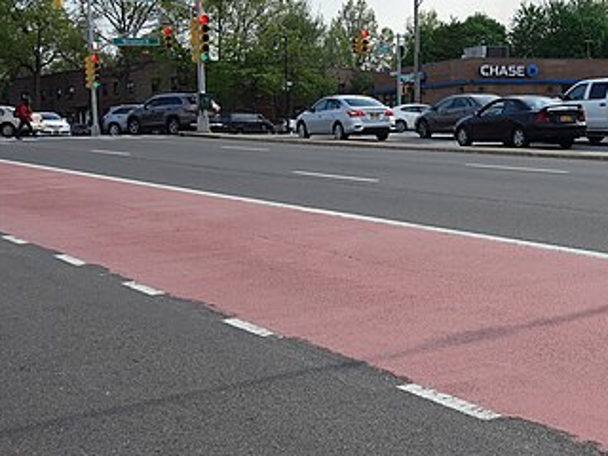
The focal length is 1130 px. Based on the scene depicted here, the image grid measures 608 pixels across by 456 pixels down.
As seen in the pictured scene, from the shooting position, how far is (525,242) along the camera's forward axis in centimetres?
1139

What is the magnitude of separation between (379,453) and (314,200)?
38.3 ft

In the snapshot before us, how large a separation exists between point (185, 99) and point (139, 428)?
48987mm

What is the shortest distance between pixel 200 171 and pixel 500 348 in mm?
17081

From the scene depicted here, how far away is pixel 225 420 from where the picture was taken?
5680 mm

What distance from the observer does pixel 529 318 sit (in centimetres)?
767

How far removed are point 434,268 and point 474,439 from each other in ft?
16.0

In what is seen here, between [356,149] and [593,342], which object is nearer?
[593,342]

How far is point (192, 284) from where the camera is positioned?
32.2 feet

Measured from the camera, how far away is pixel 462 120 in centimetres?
3661

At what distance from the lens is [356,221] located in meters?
13.8

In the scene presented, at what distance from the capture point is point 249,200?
17.1 m

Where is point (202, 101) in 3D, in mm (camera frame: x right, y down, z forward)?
(-4215, -5327, 49049)

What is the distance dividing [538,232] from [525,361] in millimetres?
5795

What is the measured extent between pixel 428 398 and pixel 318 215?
28.8ft

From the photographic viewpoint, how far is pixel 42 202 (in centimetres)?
1804

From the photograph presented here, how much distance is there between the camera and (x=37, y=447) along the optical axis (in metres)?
5.45

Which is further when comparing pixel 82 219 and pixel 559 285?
pixel 82 219

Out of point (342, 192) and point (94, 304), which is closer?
point (94, 304)

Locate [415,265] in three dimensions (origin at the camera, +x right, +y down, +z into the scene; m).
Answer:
(1.01, 0.34, 10.23)

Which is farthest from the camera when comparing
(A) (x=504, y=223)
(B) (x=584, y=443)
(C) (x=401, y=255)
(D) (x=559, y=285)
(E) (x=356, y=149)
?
(E) (x=356, y=149)

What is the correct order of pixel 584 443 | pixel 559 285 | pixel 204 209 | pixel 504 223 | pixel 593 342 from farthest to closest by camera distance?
pixel 204 209, pixel 504 223, pixel 559 285, pixel 593 342, pixel 584 443

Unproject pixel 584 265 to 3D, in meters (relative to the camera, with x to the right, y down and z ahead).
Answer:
(2.47, 0.33, 9.80)
